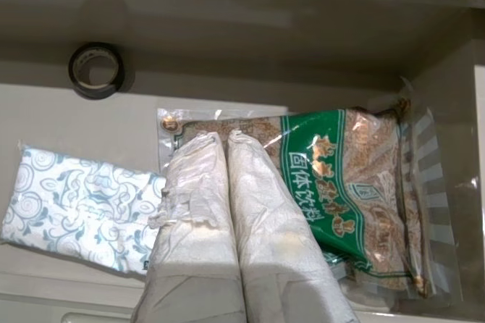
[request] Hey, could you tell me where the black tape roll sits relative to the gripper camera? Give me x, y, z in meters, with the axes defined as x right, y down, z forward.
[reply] -0.100, -0.125, 0.538
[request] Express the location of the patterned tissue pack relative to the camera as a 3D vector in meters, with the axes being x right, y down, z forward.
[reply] -0.104, 0.030, 0.471
